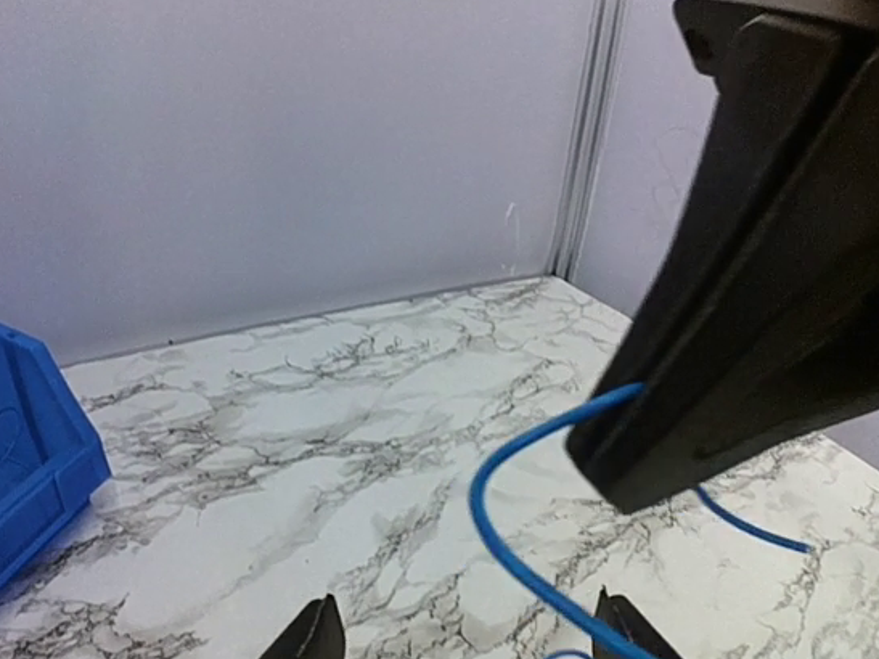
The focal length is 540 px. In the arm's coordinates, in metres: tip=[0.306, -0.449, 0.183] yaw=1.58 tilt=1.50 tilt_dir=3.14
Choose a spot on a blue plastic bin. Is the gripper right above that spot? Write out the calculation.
Blue plastic bin: at (23, 462)
Going straight down, the gripper lands: below the image
Offset right in the image ≈ -0.299 m
Offset up in the image ≈ 0.164 m
Image right, in the arm's axes = (cos(yaw), sin(yaw)) = (cos(1.58), sin(1.58)) = (-0.009, 1.000)
Image up, in the arm's axes = (-sin(yaw), cos(yaw)) = (-1.000, -0.009)
Move = offset right × image right + offset up × image up = -0.299 × (-0.009, 1.000) + 0.164 × (-1.000, -0.009) = (-0.161, -0.300) m
New position = tip + move = (0.306, -0.449) + (-0.161, -0.300) = (0.145, -0.749) m
Distance to move = √((-0.161)² + (-0.300)²) = 0.340 m
Lined up (within 0.02 m)? 0.340 ≥ 0.02, so no
